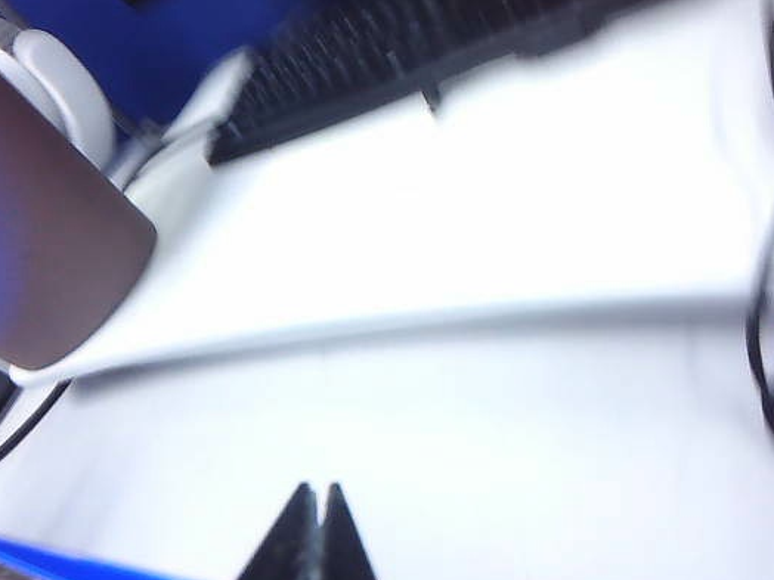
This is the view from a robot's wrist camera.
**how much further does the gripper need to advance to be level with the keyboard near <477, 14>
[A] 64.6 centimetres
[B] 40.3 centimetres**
B

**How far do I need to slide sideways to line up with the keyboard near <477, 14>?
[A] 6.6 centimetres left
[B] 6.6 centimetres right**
B

